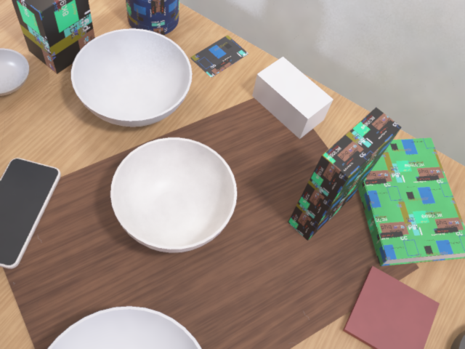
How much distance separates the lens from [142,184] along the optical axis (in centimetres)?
68.6

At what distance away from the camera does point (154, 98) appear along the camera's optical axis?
30.65 inches

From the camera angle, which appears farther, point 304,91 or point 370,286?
point 304,91

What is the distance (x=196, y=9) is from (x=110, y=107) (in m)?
0.551

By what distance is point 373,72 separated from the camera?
3.414 feet

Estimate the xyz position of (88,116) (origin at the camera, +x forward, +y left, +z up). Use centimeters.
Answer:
(75.3, 21.7, 8.7)

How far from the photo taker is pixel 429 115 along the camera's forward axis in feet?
3.408

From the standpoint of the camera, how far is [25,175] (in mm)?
682

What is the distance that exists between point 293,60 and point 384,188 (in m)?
0.521

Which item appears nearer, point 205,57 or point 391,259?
point 391,259

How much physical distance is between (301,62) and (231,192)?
580 mm

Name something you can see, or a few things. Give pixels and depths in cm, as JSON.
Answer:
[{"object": "box", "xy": [342, 171], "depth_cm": 53.6}, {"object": "tile", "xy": [390, 314], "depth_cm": 64.3}]

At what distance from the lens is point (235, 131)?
766 millimetres

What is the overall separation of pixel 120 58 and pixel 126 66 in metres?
0.015

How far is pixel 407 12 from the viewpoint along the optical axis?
89.7 cm

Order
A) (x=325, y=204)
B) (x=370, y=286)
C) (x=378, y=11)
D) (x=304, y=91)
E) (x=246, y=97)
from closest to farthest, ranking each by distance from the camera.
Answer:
1. (x=325, y=204)
2. (x=370, y=286)
3. (x=304, y=91)
4. (x=246, y=97)
5. (x=378, y=11)

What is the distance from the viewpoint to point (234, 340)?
61.4 cm

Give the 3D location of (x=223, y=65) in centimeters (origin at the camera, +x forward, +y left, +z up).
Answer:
(83.2, 1.5, 18.2)
